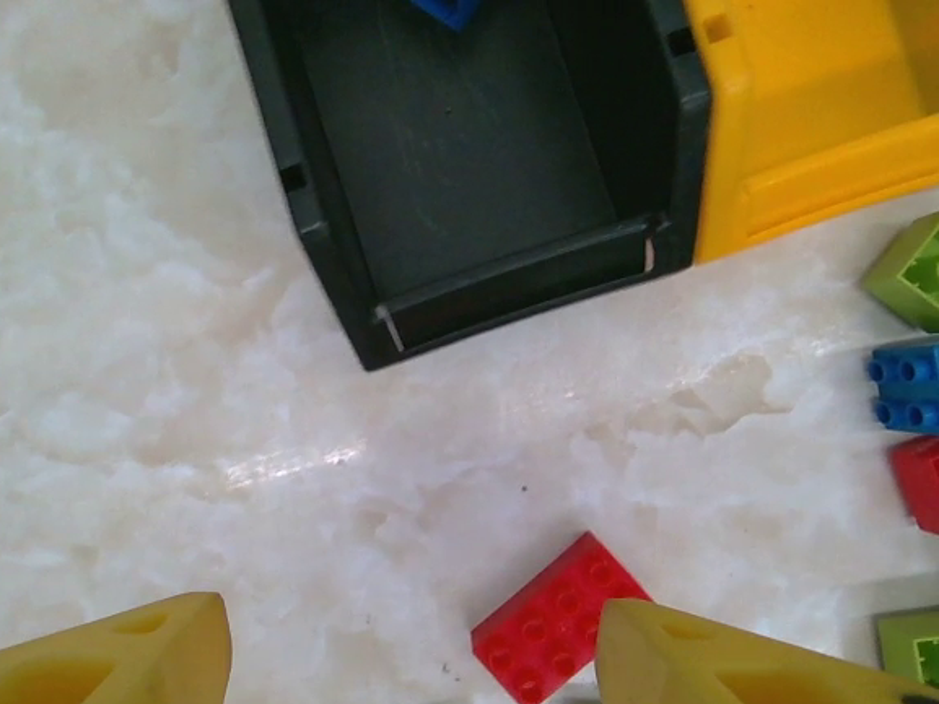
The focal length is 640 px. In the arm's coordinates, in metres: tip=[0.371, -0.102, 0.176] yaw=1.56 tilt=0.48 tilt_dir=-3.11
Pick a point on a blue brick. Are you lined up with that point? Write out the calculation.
Blue brick: at (904, 369)
Where the gripper would land: (421, 490)
Error right in the picture ≈ 0.172 m
Error up in the picture ≈ 0.047 m
Picture right, in the arm's axes = (cos(yaw), sin(yaw)) = (cos(1.56), sin(1.56)) = (0.011, 1.000)
Picture up, in the arm's axes = (-sin(yaw), cos(yaw)) = (-1.000, 0.011)
Move = error right × picture right + error up × picture up = 0.172 × (0.011, 1.000) + 0.047 × (-1.000, 0.011) = (-0.045, 0.173) m
New position = tip + move = (0.371, -0.102) + (-0.045, 0.173) = (0.326, 0.071) m
Length of the move = √((-0.045)² + 0.173²) = 0.179 m
Lined up (within 0.02 m)? 0.179 ≥ 0.02, so no
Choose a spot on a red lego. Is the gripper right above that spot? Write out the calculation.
Red lego: at (536, 641)
Where the gripper would land: (421, 490)
Error right in the picture ≈ 0.042 m
Error up in the picture ≈ -0.053 m
Picture right, in the arm's axes = (cos(yaw), sin(yaw)) = (cos(1.56), sin(1.56)) = (0.011, 1.000)
Picture up, in the arm's axes = (-sin(yaw), cos(yaw)) = (-1.000, 0.011)
Move = error right × picture right + error up × picture up = 0.042 × (0.011, 1.000) + (-0.053) × (-1.000, 0.011) = (0.053, 0.041) m
New position = tip + move = (0.371, -0.102) + (0.053, 0.041) = (0.424, -0.061) m
Length of the move = √(0.053² + 0.041²) = 0.067 m
Lined up (within 0.02 m)? 0.067 ≥ 0.02, so no
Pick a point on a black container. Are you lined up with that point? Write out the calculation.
Black container: at (492, 174)
Where the gripper would land: (421, 490)
Error right in the picture ≈ 0.028 m
Error up in the picture ≈ 0.124 m
Picture right, in the arm's axes = (cos(yaw), sin(yaw)) = (cos(1.56), sin(1.56)) = (0.011, 1.000)
Picture up, in the arm's axes = (-sin(yaw), cos(yaw)) = (-1.000, 0.011)
Move = error right × picture right + error up × picture up = 0.028 × (0.011, 1.000) + 0.124 × (-1.000, 0.011) = (-0.124, 0.029) m
New position = tip + move = (0.371, -0.102) + (-0.124, 0.029) = (0.247, -0.073) m
Length of the move = √((-0.124)² + 0.029²) = 0.127 m
Lined up (within 0.02 m)? 0.127 ≥ 0.02, so no
